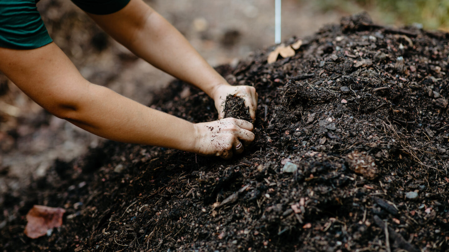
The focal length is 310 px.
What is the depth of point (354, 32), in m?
0.565
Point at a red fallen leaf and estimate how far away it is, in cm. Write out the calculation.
Pixel: (42, 220)
Edges: (24, 231), (63, 209)
Span in the image = √((63 - 24)² + (231 - 209)²) = 45 px
Real span ≈ 8.0 cm
Depth = focal length · real span / span in the image = 310 · 8.0 / 45 = 55.1 cm
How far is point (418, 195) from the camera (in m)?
0.343
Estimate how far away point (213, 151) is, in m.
0.385
